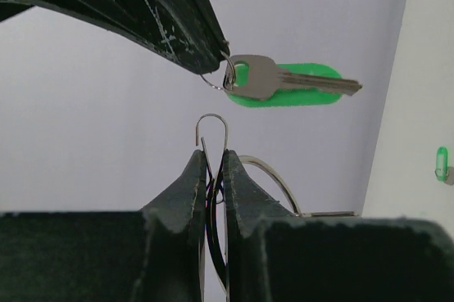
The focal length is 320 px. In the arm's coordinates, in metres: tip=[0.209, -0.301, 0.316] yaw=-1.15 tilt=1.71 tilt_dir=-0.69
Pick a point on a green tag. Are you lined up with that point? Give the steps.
Green tag: at (296, 97)
Where the gripper would land if lowered straight down: right of the image
Gap right in the image ~ 0.020 m (measured parallel to the ground, though from here the point appears left of the landing spot)
Gap up in the image ~ -0.035 m
Image right, in the arm's axes = (cos(yaw), sin(yaw)) = (cos(-1.15), sin(-1.15)) = (0.408, -0.913)
Image up, in the arm's axes = (-sin(yaw), cos(yaw)) = (0.913, 0.408)
Move = gap right * image right + gap up * image up = 0.020 * (0.408, -0.913) + (-0.035) * (0.913, 0.408) = (-0.024, -0.033) m
Goal = tip + move = (0.209, -0.301) + (-0.024, -0.033) = (0.185, -0.334) m
Length of the move = sqrt((-0.024)**2 + (-0.033)**2) = 0.041 m
Lined up (within 0.02 m)? 0.041 >= 0.02, so no
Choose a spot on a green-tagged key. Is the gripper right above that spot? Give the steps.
Green-tagged key: at (260, 83)
Where the gripper would land if lowered straight down: right of the image
Gap right in the image ~ 0.024 m (measured parallel to the ground, though from here the point appears left of the landing spot)
Gap up in the image ~ -0.037 m
Image right, in the arm's axes = (cos(yaw), sin(yaw)) = (cos(-1.15), sin(-1.15)) = (0.408, -0.913)
Image up, in the arm's axes = (-sin(yaw), cos(yaw)) = (0.913, 0.408)
Move = gap right * image right + gap up * image up = 0.024 * (0.408, -0.913) + (-0.037) * (0.913, 0.408) = (-0.024, -0.037) m
Goal = tip + move = (0.209, -0.301) + (-0.024, -0.037) = (0.185, -0.338) m
Length of the move = sqrt((-0.024)**2 + (-0.037)**2) = 0.044 m
Lined up (within 0.02 m)? 0.044 >= 0.02, so no
